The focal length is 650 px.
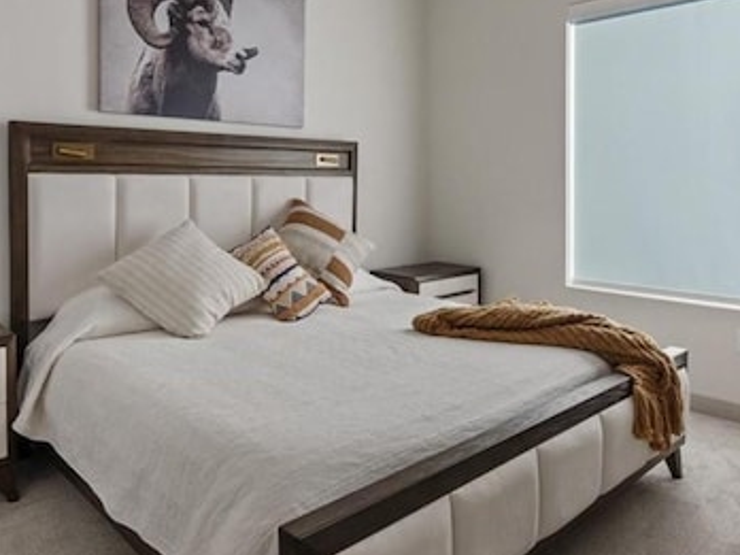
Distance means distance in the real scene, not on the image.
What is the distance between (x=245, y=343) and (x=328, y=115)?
1.98 metres

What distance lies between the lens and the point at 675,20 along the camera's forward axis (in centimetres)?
352

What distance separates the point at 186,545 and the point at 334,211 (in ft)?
8.58

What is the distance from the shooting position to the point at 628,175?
12.6 ft

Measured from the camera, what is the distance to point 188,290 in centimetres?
284

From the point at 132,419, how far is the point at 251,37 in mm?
2386

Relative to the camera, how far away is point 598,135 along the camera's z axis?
3917 mm

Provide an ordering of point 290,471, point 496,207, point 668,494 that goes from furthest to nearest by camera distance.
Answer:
point 496,207 → point 668,494 → point 290,471

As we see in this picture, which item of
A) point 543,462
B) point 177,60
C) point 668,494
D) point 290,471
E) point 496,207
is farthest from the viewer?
point 496,207

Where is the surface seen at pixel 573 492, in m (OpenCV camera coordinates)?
(0.63, 0.65, 2.06)

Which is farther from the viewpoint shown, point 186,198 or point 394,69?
point 394,69

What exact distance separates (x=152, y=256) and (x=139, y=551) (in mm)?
1325

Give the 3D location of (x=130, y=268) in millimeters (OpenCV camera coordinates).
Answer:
(-1036, -49, 2900)

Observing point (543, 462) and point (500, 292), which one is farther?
point (500, 292)

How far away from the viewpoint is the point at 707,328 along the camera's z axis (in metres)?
3.45

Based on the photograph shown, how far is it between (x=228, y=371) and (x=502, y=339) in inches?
41.3

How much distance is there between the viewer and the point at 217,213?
347 cm

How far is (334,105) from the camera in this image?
13.6ft

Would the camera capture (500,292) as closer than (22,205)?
No

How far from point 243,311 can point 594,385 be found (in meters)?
1.69

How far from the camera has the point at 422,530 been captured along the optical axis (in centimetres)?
157

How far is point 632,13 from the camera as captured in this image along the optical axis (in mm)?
3594

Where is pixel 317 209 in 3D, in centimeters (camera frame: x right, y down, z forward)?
(-31, -43, 395)
